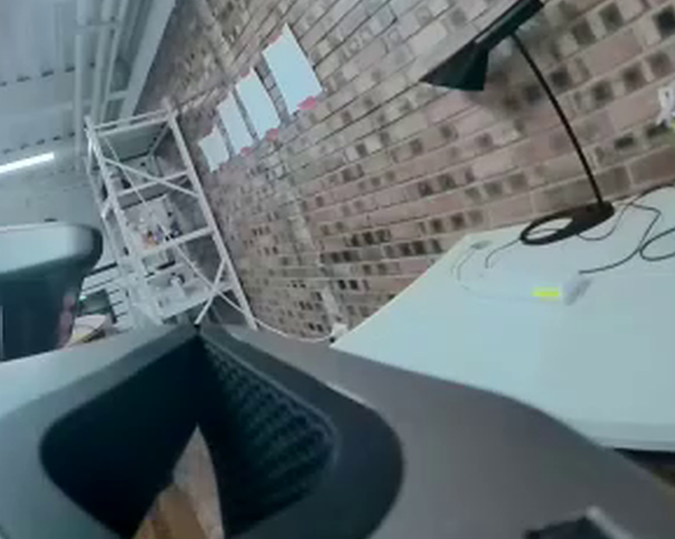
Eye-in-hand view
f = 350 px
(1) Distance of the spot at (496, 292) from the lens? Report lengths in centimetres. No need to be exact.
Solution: 69
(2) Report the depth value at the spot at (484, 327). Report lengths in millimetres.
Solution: 607
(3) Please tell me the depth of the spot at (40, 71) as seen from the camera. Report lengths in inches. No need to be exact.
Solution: 79
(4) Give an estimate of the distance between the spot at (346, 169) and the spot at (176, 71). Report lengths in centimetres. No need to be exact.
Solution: 143
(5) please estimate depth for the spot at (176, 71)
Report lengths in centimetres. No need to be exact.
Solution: 180
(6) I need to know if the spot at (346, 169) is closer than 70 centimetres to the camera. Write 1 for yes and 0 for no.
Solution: 0
